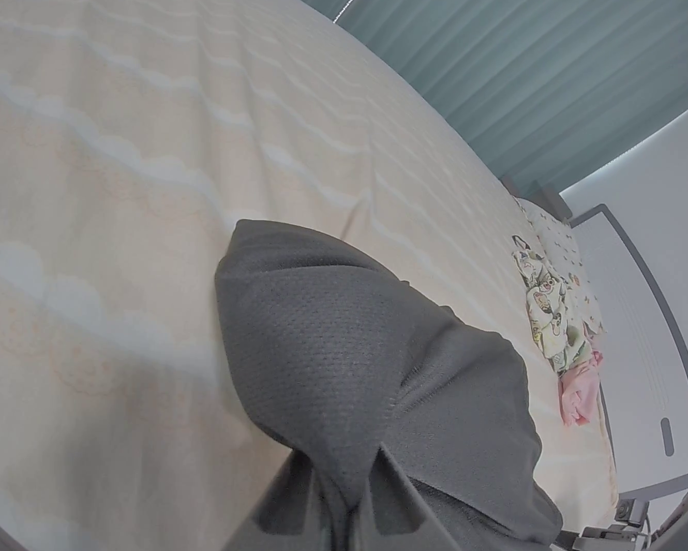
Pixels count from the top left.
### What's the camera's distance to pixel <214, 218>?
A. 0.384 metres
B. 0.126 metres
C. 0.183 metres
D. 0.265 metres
B

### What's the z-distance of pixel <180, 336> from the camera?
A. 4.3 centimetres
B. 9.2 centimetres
B

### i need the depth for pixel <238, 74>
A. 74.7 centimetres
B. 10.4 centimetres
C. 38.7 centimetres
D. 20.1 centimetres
D

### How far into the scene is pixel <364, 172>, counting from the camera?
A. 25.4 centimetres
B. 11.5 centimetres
A

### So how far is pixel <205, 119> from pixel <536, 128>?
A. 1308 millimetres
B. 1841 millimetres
B

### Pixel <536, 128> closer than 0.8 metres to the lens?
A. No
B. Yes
A

